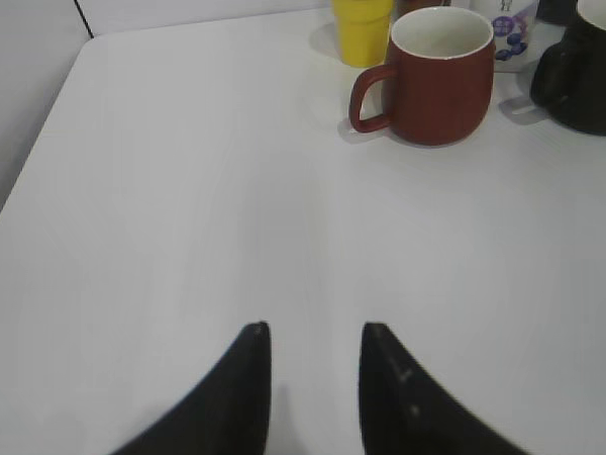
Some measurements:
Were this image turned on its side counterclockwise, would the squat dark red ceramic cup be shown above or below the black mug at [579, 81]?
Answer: below
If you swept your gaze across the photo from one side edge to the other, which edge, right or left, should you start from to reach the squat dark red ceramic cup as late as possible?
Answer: left
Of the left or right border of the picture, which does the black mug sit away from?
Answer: left
